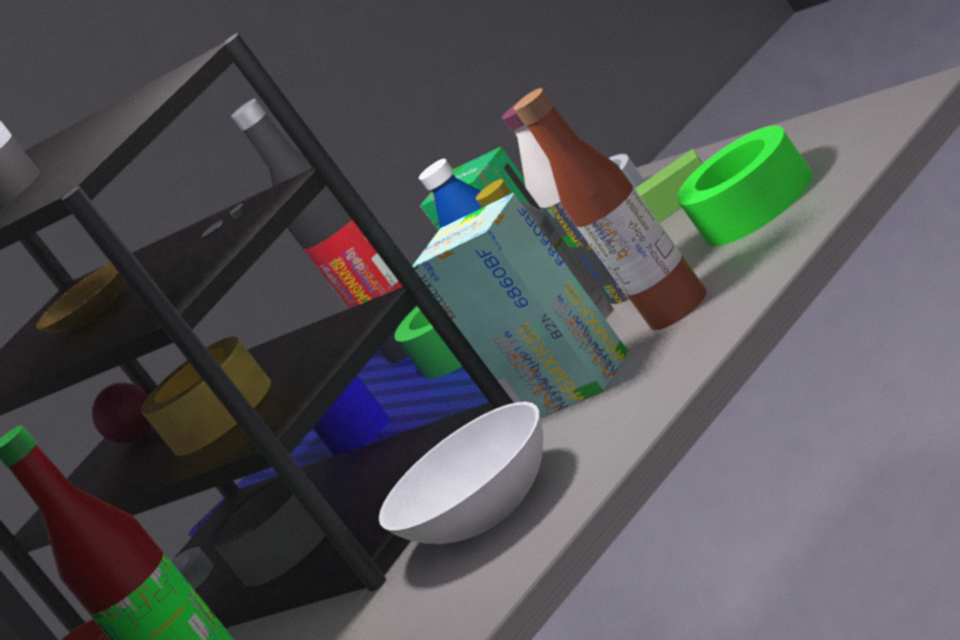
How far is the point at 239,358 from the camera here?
2.320 metres

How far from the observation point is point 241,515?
240.7 centimetres

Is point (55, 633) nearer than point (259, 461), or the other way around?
point (259, 461)

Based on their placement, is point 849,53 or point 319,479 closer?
point 319,479

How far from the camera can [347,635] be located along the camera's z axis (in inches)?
85.25

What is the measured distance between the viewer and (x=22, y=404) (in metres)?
2.311

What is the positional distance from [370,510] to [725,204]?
16.38 inches

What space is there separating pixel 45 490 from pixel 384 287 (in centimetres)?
68.0

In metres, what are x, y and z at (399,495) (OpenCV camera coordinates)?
(-0.068, 0.148, 2.235)

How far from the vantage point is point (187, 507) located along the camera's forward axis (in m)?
5.159

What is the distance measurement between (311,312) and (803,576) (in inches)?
73.51

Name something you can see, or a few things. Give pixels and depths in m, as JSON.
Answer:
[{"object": "bowl", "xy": [83, 301], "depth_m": 2.402}]

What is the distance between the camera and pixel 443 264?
2.259 m

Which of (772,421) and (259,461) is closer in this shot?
(259,461)

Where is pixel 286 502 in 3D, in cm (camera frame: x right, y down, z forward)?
(-17.0, 16.0, 233.5)

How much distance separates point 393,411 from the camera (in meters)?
2.593

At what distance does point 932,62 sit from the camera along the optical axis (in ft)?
17.244

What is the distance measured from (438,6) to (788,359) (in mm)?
1533
